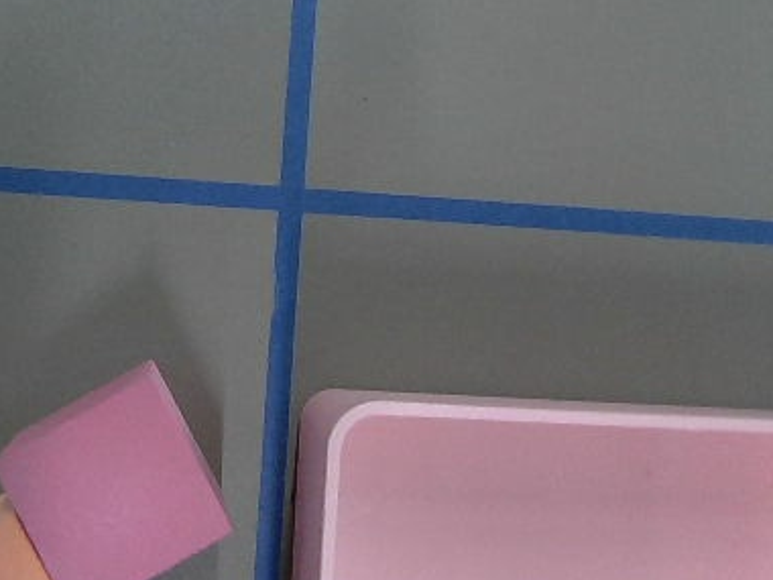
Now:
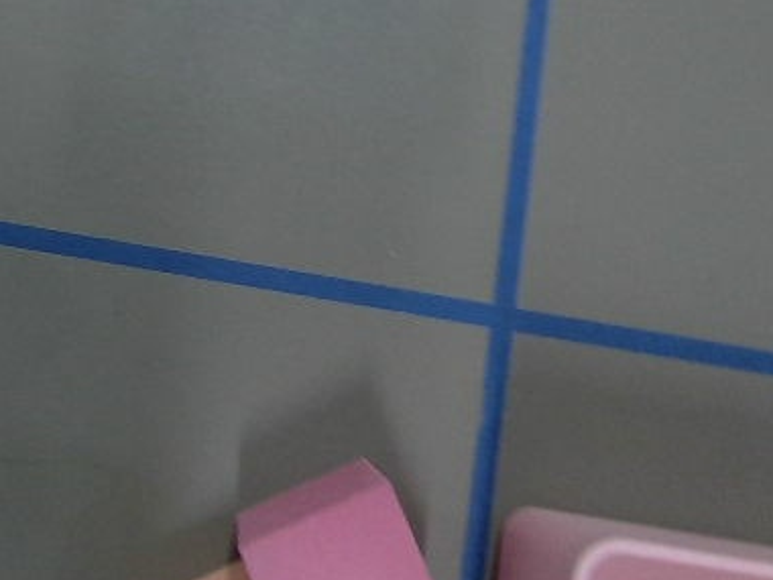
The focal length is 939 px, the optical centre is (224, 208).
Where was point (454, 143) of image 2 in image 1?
[224, 20]
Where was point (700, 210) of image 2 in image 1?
[485, 69]
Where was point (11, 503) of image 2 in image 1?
out of view
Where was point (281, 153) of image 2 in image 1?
[39, 46]
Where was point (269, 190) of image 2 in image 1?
[29, 86]
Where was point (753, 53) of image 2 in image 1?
out of view
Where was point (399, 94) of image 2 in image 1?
out of view
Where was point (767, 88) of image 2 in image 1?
out of view
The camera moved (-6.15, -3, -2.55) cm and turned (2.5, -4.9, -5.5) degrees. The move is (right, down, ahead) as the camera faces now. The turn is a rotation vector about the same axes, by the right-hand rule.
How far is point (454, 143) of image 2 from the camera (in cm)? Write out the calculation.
Match in image 1: (224, 20)
Lens distortion: small
Corrected for the turn = (224, 20) rotated by (-2.5, 4.9, 5.5) degrees = (320, 66)
Parallax in x = 320 − 454 = -134 px
Pixels from centre = 320 − 224 = 96 px
Depth = (focal length × move right − pixels from centre × move ahead) ÷ parallax = (939 × (-6.15) − 96 × (-2.55)) ÷ (-134) = (-5774.85 − (-244.8)) ÷ (-134) = -5530.05 ÷ (-134) = 41.3 cm
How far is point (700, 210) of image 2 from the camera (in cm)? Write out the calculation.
Match in image 1: (485, 69)
Lens distortion: small
Corrected for the turn = (485, 69) rotated by (-2.5, 4.9, 5.5) degrees = (583, 137)
Parallax in x = 583 − 700 = -117 px
Pixels from centre = 583 − 224 = 359 px
Depth = (focal length × move right − pixels from centre × move ahead) ÷ parallax = (939 × (-6.15) − 359 × (-2.55)) ÷ (-117) = (-5774.85 − (-915.45)) ÷ (-117) = -4859.4 ÷ (-117) = 41.5 cm
